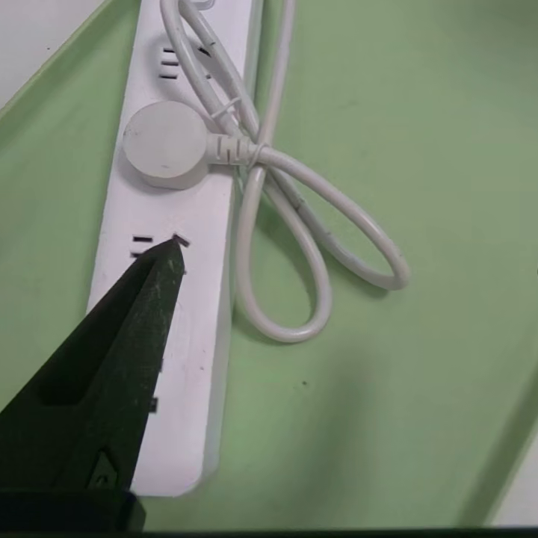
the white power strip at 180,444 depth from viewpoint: 16 cm.
